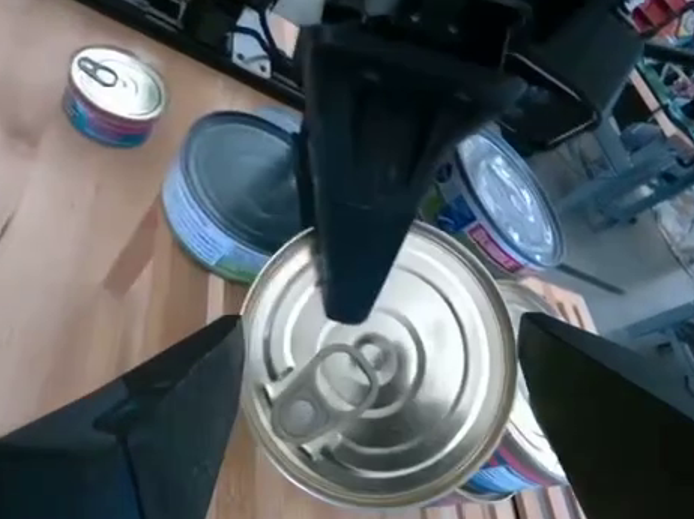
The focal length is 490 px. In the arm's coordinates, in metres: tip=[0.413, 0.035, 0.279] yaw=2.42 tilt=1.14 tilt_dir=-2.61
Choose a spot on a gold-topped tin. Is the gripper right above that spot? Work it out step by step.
Gold-topped tin: at (376, 365)
Where the gripper would land: (288, 400)
Offset right in the image: about 0.023 m
Offset up in the image: about 0.012 m
Image right, in the arm's axes = (cos(yaw), sin(yaw)) = (cos(2.42), sin(2.42)) = (-0.751, 0.661)
Image up, in the arm's axes = (-sin(yaw), cos(yaw)) = (-0.661, -0.751)
Move = offset right * image right + offset up * image up = 0.023 * (-0.751, 0.661) + 0.012 * (-0.661, -0.751) = (-0.025, 0.006) m
Goal = tip + move = (0.413, 0.035) + (-0.025, 0.006) = (0.388, 0.041) m
Length of the move = sqrt((-0.025)^2 + 0.006^2) = 0.026 m
Lined up (within 0.02 m)? 0.026 >= 0.02, so no
